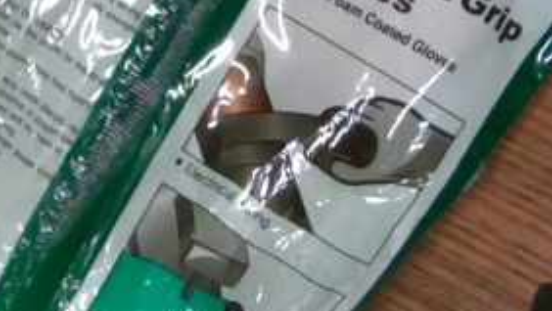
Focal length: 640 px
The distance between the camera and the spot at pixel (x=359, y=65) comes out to 139 mm.
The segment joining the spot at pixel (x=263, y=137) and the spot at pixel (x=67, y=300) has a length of 64 mm.
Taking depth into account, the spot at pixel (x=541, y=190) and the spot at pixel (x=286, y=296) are 63 mm apart.
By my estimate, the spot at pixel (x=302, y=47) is 140 mm from the camera.
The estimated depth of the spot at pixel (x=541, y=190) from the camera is 152 mm.
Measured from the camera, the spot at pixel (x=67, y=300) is 157 mm away.
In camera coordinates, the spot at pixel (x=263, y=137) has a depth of 143 mm.
